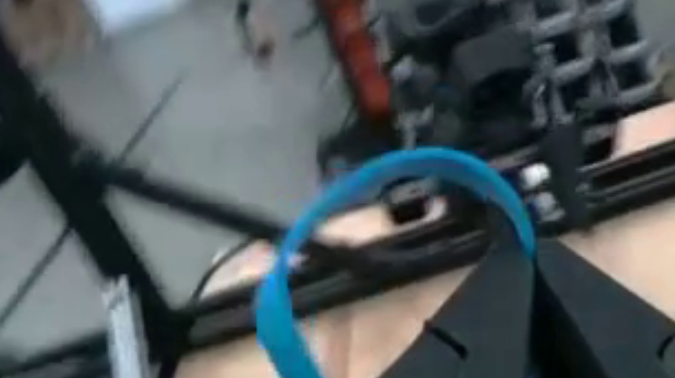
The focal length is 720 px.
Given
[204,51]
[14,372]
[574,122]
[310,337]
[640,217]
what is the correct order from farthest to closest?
[204,51] → [14,372] → [310,337] → [640,217] → [574,122]

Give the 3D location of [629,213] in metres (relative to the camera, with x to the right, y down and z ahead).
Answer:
(0.282, 0.024, 0.660)

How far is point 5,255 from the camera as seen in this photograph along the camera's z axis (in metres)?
3.570

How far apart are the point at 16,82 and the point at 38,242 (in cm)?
313.8

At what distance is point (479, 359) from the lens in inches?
2.67

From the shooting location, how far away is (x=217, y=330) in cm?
75.6

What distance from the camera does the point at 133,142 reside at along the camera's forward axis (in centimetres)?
398.9

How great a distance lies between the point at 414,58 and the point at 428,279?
0.268m

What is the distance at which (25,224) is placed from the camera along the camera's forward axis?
381.3 cm

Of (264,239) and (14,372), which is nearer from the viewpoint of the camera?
(264,239)

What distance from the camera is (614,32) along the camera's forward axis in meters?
2.210

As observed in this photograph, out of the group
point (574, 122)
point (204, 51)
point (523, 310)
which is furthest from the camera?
point (204, 51)

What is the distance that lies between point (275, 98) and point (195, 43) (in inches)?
66.21

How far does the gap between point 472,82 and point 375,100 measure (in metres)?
2.269

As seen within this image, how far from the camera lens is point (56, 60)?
563.8cm

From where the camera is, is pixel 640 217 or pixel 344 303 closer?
pixel 640 217

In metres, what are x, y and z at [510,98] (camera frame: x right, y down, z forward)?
(0.118, -0.062, 0.476)

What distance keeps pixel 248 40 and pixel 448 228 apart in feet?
13.483

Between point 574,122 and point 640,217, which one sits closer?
point 574,122

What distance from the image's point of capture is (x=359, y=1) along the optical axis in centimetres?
245.8

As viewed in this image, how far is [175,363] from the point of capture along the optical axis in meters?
0.761

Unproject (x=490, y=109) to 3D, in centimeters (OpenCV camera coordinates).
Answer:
(10.5, -5.4, 47.8)

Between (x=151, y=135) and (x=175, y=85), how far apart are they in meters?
0.735
